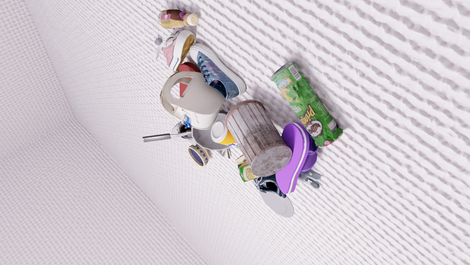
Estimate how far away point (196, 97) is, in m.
1.048
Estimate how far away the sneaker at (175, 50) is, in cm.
112.3
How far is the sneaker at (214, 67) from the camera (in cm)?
106.8
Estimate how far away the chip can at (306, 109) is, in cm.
84.1
